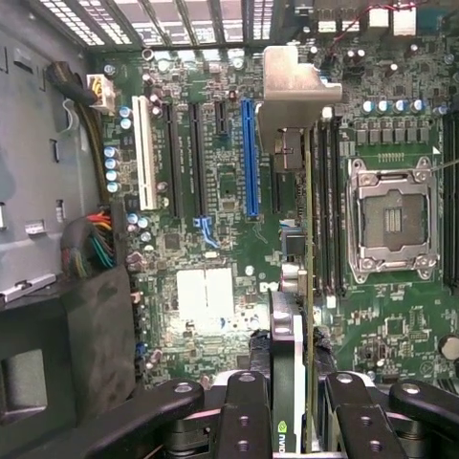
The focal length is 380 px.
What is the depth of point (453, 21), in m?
0.290
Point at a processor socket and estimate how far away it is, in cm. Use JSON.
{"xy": [391, 206], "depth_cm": 31.0}
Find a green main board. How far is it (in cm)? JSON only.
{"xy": [391, 319], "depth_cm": 32.3}
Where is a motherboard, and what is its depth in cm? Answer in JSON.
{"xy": [404, 231], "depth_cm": 31.2}
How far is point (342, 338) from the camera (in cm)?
32.2
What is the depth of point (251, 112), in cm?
29.2
